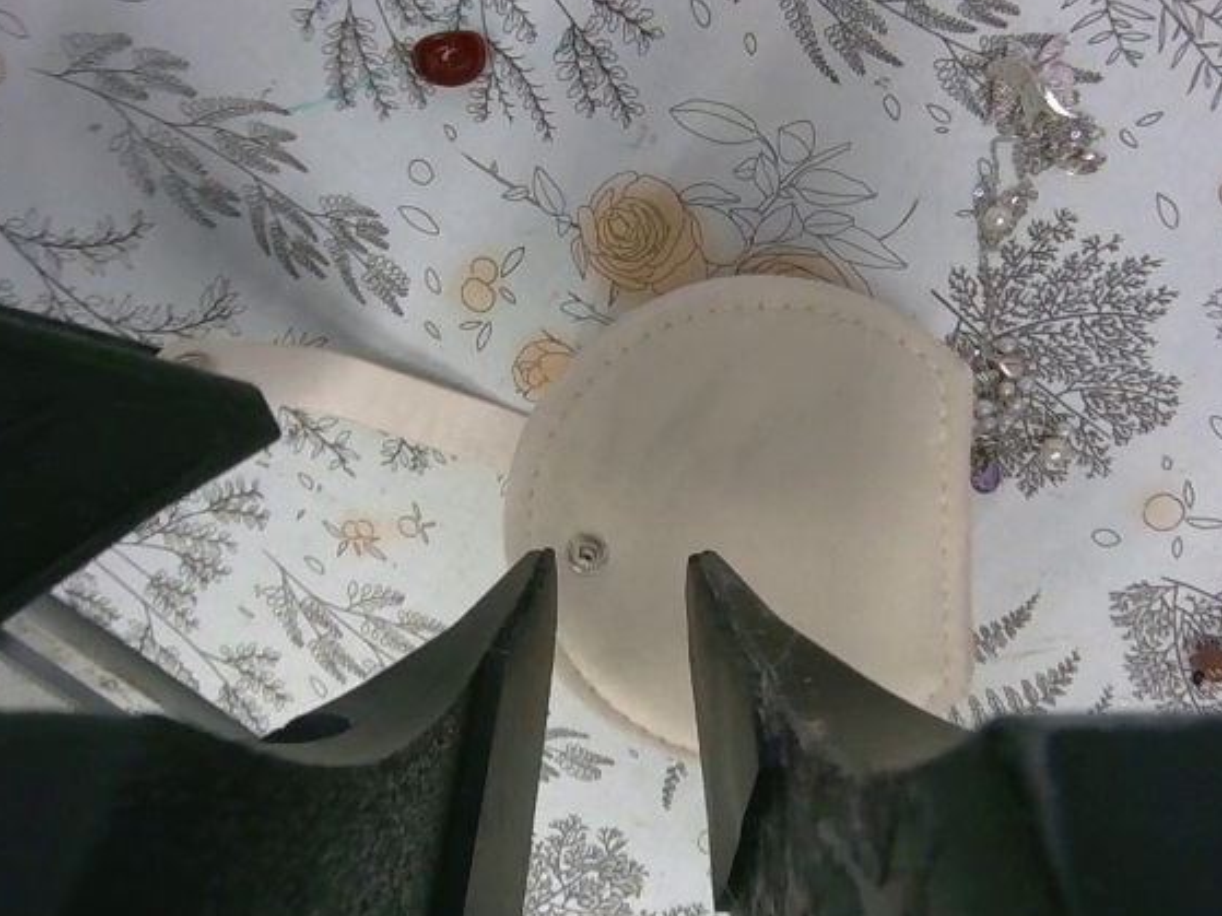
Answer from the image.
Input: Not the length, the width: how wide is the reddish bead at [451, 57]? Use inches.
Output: I'd estimate 0.5 in.
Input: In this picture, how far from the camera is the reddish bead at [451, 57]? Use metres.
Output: The reddish bead at [451, 57] sits about 0.193 m away.
